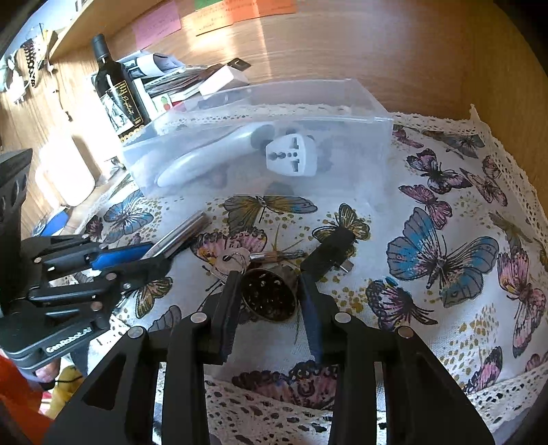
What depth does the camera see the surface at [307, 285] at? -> That's 100 millimeters.
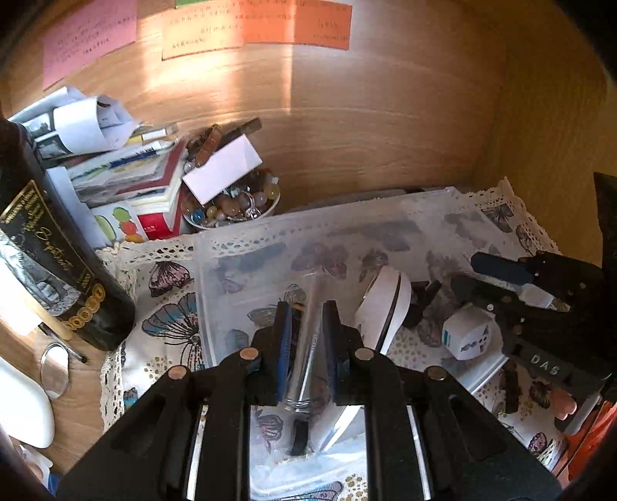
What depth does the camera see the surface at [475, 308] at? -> That's 155 millimeters.
